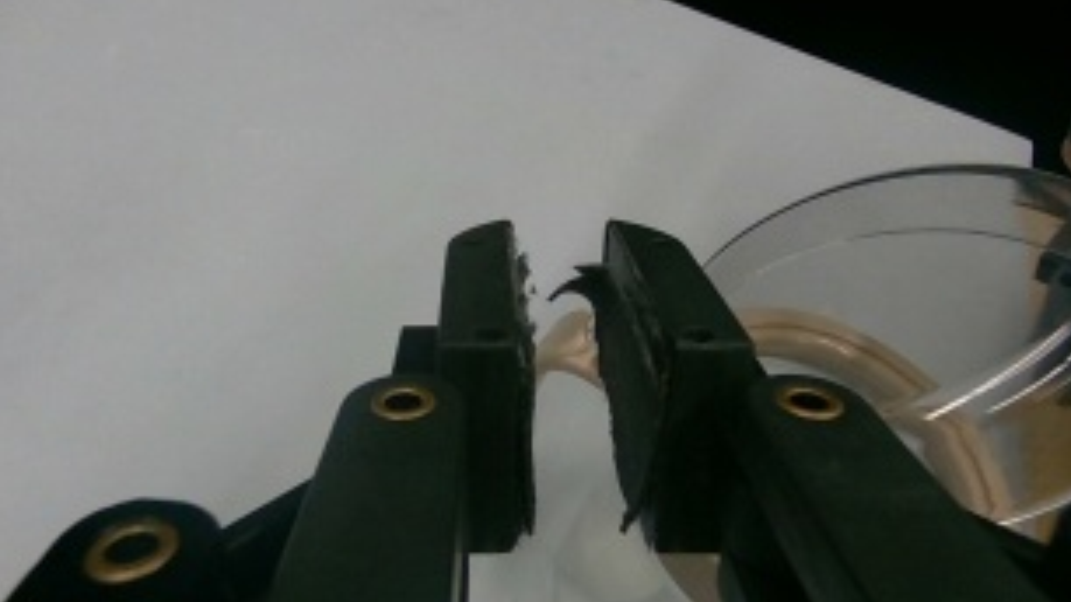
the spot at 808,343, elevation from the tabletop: 3.5in
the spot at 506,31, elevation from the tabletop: 0.0in
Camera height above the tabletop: 8.5in
